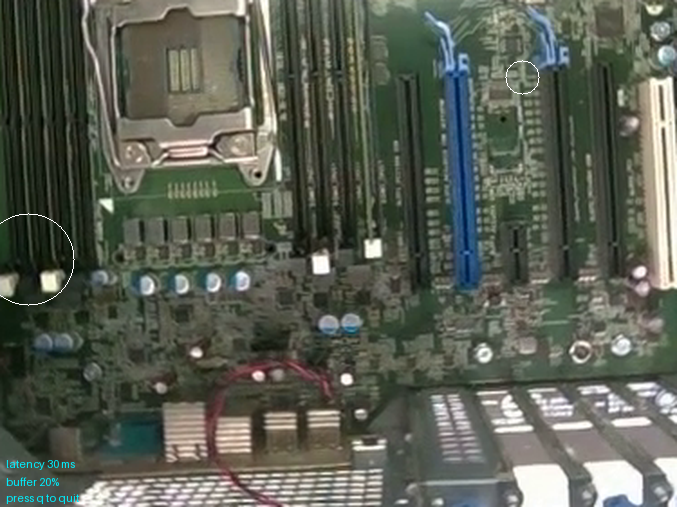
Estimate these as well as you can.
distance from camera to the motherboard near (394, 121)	0.307 m
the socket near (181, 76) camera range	0.310 m
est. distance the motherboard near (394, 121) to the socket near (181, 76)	0.095 m
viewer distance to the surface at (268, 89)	0.308 m
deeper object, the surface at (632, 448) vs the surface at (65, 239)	the surface at (65, 239)
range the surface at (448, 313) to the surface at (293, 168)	0.093 m
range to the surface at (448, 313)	0.311 m
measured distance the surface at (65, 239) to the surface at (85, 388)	0.068 m
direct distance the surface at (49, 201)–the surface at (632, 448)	0.257 m
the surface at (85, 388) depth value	0.326 m
